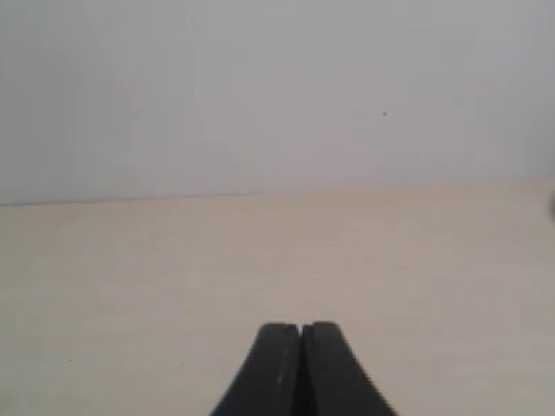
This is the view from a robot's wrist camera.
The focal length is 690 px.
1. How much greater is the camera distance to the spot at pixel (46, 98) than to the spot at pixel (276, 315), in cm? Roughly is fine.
12 centimetres
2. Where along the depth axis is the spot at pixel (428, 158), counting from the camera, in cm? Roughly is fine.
62 centimetres
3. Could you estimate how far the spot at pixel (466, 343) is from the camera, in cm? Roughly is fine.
42 centimetres
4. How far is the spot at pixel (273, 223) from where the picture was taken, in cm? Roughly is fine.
58 centimetres
